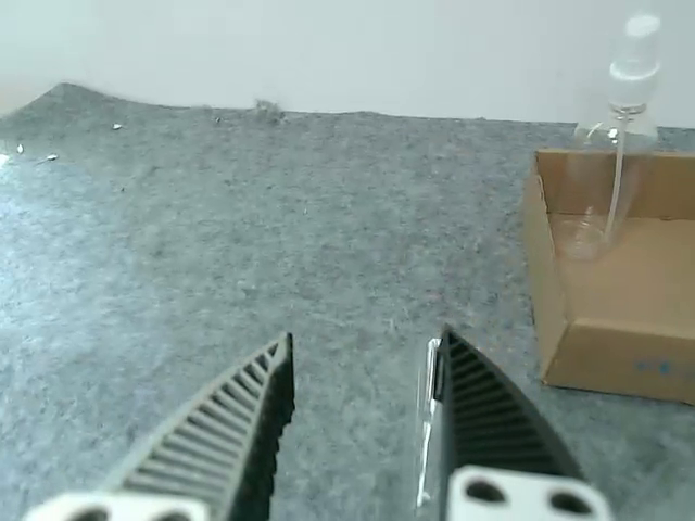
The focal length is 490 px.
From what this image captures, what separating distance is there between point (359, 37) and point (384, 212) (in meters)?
0.19

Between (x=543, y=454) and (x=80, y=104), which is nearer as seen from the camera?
(x=543, y=454)

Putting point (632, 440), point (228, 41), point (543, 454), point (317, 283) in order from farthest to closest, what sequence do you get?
point (228, 41), point (317, 283), point (632, 440), point (543, 454)

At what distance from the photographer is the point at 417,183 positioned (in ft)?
1.30

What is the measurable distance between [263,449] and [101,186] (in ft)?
1.20

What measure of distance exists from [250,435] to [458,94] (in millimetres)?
448

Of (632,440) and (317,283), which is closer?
(632,440)

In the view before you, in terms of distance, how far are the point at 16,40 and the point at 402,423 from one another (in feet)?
1.96

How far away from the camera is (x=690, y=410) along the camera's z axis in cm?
24.1

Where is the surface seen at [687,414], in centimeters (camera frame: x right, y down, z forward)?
(16.7, 7.1, 24.0)

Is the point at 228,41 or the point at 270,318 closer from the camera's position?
the point at 270,318

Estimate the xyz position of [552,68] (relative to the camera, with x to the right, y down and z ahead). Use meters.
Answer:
(0.181, -0.177, 0.434)

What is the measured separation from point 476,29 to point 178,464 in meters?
0.44

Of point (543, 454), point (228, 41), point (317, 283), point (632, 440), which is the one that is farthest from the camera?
point (228, 41)

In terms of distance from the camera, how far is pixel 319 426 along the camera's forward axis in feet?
0.80

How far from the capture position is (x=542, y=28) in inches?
16.22

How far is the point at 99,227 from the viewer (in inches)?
14.18

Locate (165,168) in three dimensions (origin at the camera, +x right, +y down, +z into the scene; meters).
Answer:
(-0.154, -0.085, 0.417)

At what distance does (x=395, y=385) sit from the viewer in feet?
0.85

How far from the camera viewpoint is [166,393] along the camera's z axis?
26.2 centimetres

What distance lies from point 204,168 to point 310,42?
0.16 metres

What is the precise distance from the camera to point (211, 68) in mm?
512

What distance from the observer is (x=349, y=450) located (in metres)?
0.23
